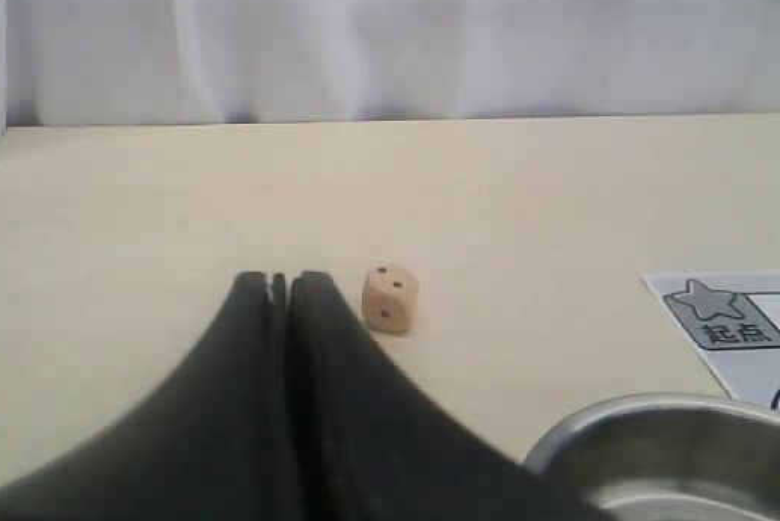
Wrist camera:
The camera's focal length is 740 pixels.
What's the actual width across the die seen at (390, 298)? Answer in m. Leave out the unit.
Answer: 0.029
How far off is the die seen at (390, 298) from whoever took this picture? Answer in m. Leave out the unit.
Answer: 0.423
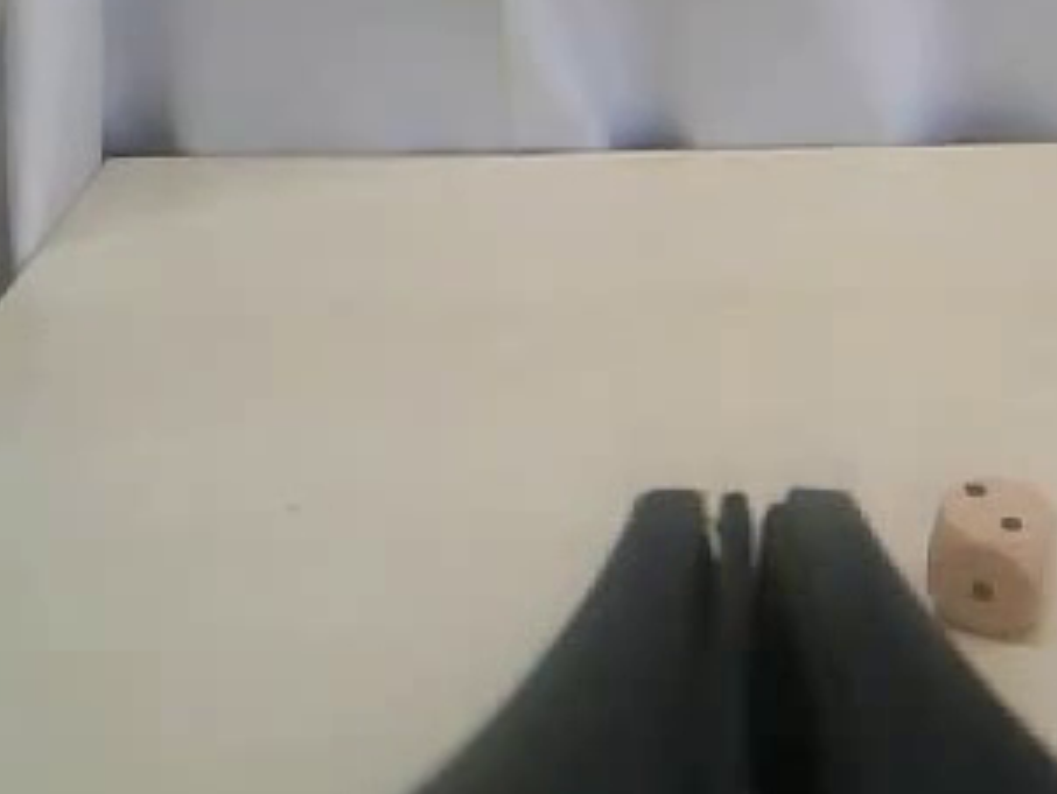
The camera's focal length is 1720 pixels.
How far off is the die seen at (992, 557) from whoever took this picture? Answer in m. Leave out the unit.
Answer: 0.423
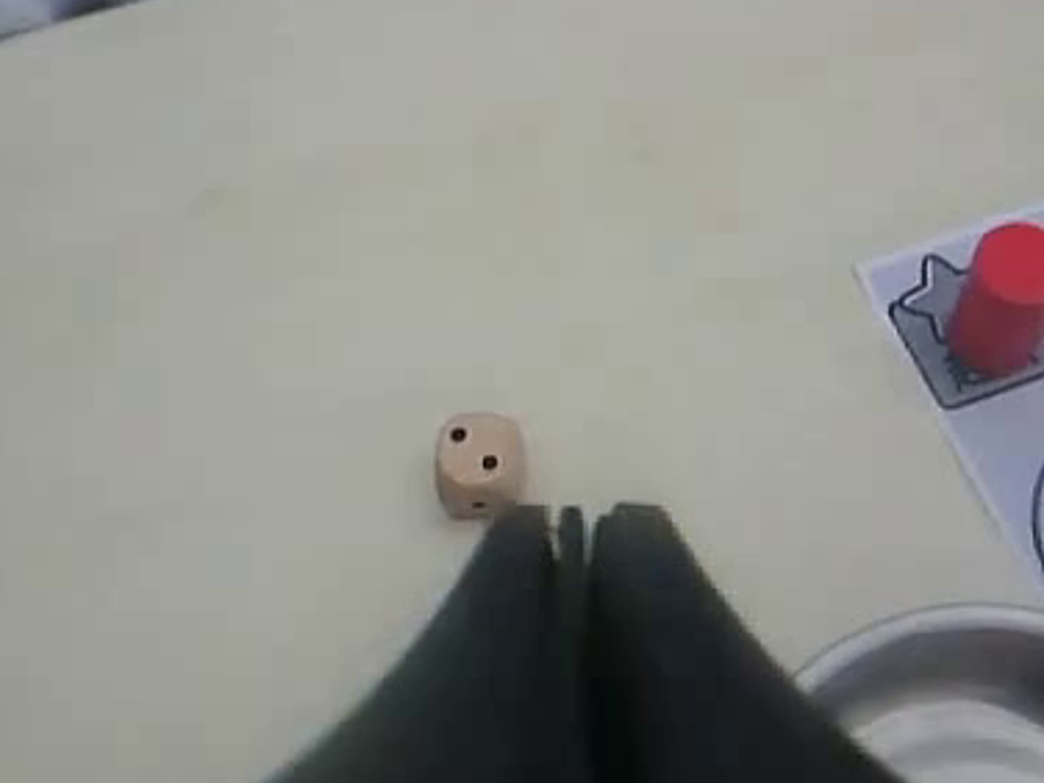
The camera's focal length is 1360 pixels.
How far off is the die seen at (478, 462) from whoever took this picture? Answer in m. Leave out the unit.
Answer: 0.476
